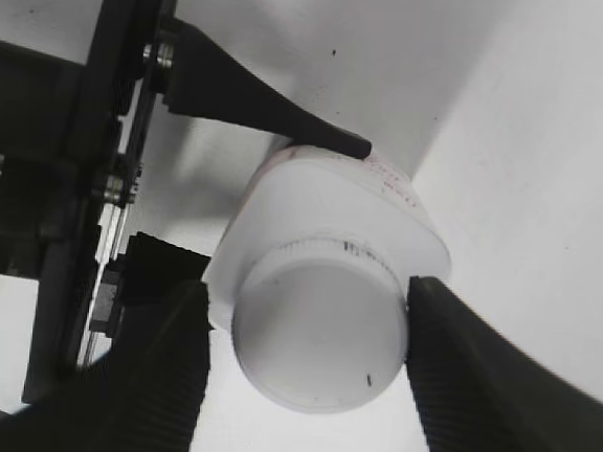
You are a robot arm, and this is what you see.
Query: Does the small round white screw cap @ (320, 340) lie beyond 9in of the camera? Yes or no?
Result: No
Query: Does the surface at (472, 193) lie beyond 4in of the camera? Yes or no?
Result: Yes
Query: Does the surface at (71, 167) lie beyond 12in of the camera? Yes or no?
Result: No
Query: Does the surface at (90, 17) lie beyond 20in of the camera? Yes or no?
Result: No
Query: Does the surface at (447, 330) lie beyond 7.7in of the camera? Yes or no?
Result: No
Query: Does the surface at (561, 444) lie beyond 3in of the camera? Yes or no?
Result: No
